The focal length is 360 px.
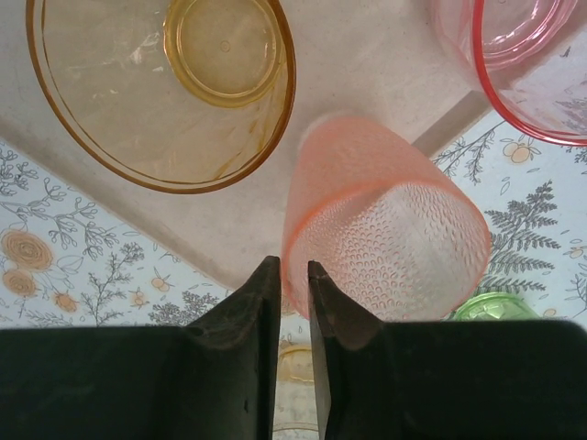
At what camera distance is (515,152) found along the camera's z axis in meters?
0.210

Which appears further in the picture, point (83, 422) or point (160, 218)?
point (160, 218)

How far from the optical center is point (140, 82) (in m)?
0.202

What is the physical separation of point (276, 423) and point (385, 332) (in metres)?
0.406

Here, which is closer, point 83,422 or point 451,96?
point 83,422

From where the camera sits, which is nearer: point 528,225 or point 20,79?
point 20,79

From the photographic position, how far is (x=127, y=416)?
0.095 feet

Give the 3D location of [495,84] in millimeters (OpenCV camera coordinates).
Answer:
(109, -72, 189)

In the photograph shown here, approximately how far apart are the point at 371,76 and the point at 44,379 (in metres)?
0.195

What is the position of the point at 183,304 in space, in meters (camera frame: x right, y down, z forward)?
(-0.088, 0.070, 0.297)

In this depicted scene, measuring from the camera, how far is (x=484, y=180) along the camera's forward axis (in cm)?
22.0

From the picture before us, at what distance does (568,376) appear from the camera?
31mm

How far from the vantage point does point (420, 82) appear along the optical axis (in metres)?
0.191

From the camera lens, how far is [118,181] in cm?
23.6

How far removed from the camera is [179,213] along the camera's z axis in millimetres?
246

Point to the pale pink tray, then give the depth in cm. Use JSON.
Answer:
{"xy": [367, 73], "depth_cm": 19.0}

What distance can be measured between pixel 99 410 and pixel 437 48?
0.673ft

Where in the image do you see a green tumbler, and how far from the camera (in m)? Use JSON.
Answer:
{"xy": [495, 307], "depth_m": 0.264}

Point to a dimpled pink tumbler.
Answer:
[385, 230]
